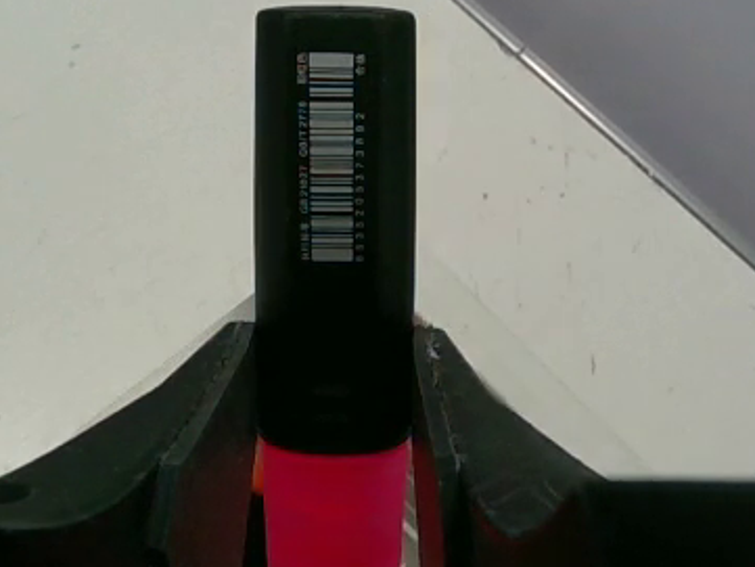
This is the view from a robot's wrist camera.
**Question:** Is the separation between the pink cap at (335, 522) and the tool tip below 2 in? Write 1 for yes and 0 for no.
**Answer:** 1

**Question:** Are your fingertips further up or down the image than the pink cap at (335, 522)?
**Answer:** up

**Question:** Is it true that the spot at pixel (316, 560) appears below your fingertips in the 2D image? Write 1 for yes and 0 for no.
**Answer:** 1

